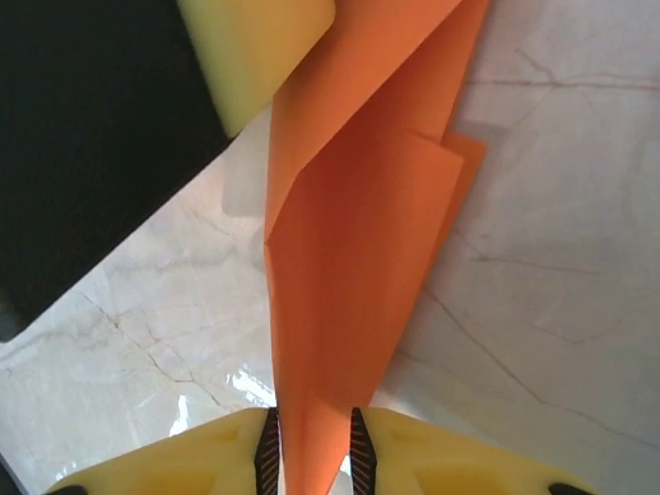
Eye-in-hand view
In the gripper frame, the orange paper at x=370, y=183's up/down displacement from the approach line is four centimetres up.
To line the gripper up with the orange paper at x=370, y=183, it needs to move one centimetre right.
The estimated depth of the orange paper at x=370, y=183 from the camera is nine centimetres.
